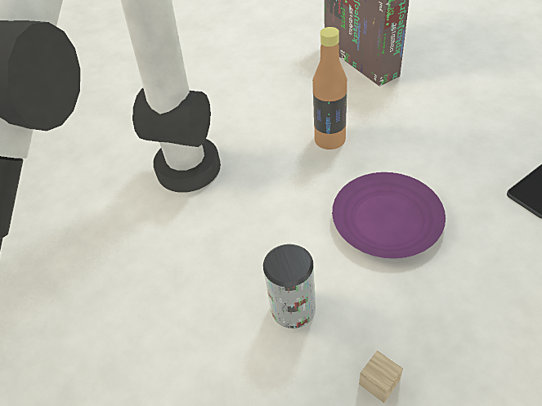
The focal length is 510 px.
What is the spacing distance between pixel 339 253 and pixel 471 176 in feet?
0.936

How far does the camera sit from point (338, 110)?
894 millimetres

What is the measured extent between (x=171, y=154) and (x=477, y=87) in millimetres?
640

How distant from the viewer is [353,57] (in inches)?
43.48

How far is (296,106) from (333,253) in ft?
1.233

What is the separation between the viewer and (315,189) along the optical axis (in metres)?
0.900

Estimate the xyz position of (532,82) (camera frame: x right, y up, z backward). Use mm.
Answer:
(537, 247, -1035)

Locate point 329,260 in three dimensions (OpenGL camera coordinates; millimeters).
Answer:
(93, -90, -802)

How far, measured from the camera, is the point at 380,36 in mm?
988

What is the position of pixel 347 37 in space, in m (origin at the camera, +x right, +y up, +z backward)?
(0.164, 0.358, -1.090)

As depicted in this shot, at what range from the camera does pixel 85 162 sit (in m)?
1.000

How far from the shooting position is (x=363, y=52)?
106.4 centimetres

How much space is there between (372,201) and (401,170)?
95 millimetres

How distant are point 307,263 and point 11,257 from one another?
52.9 cm

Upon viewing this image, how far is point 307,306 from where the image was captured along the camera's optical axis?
2.290ft

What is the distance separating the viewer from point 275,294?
2.189 ft

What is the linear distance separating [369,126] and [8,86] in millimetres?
719

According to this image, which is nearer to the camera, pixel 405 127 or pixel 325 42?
pixel 325 42

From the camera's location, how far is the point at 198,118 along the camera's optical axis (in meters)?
0.841
